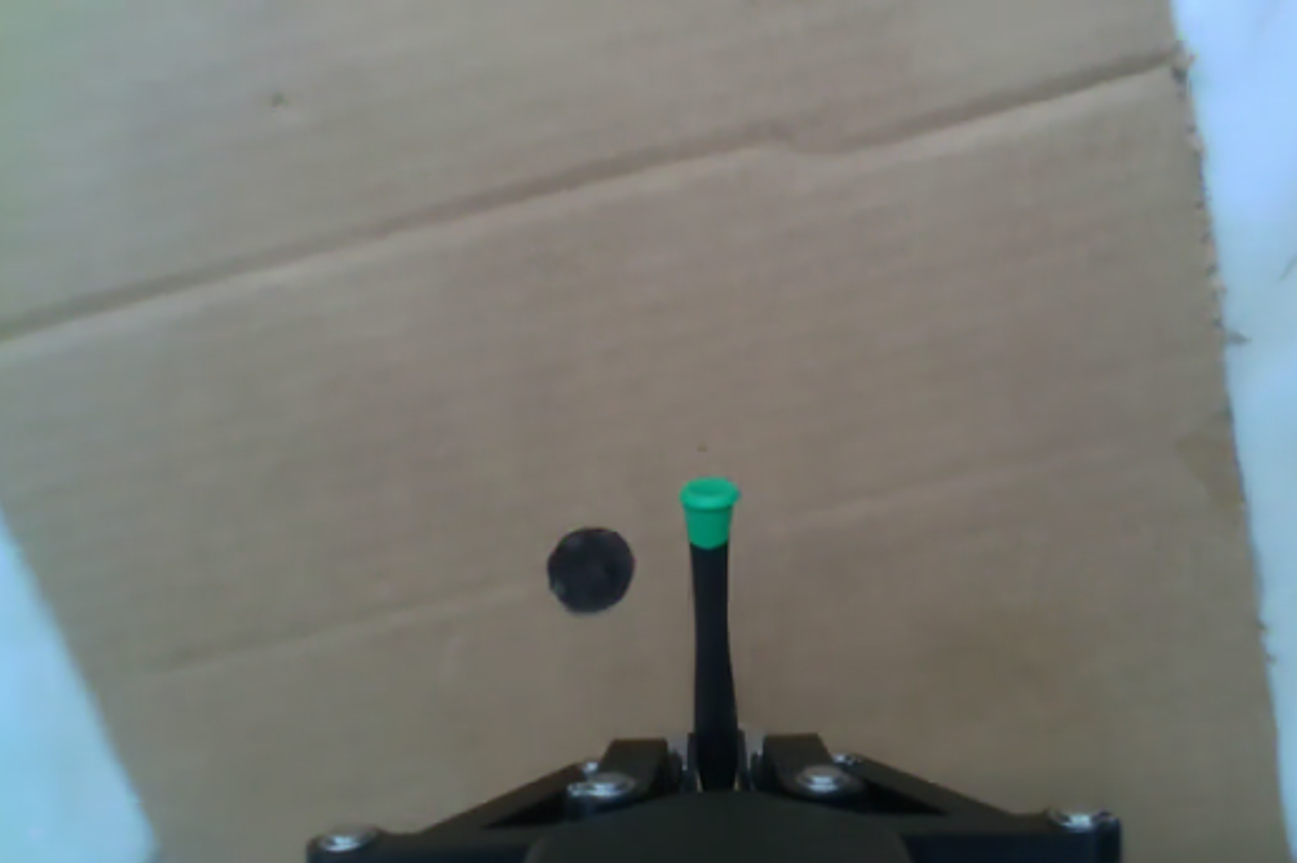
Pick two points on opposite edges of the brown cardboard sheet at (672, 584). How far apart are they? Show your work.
True size ~ 28.5 cm
Edges: (96, 692), (1231, 480)
Apparent size = sqrt((1231 - 96)**2 + (692 - 480)**2) = 1155 px
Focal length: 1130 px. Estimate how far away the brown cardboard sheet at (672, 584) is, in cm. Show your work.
Distance from the camera = focal length * true size / apparent size = 1130 * 28.5 / 1155 = 27.9 cm
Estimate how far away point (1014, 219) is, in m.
0.252
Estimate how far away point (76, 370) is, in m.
0.261
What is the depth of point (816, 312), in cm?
25.7
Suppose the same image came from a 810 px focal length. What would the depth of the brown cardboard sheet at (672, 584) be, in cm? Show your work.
Distance from the camera = focal length * true size / apparent size = 810 * 28.5 / 1155 = 20.0 cm
